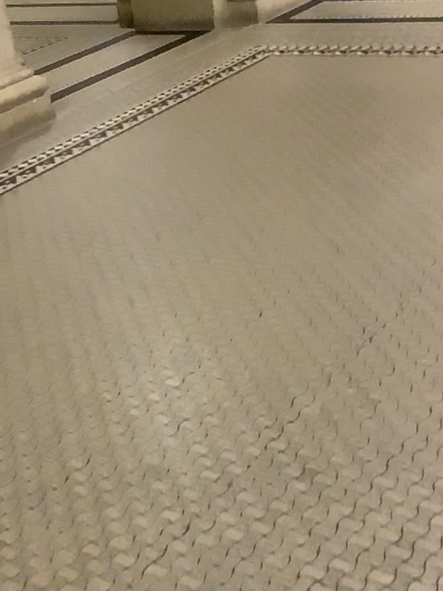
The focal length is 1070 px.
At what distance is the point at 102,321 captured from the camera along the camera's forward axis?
10.2 ft

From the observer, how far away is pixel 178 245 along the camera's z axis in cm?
358

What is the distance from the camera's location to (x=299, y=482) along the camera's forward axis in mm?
2250

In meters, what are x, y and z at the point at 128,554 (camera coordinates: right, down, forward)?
(-0.19, 0.51, 2.10)

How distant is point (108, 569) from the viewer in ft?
6.76

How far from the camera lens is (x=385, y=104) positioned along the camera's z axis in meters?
4.81

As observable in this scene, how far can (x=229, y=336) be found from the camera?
2.92 meters

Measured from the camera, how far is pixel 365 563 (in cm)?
198

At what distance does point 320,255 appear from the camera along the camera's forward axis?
3360 mm

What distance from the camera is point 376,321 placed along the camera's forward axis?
9.50 ft
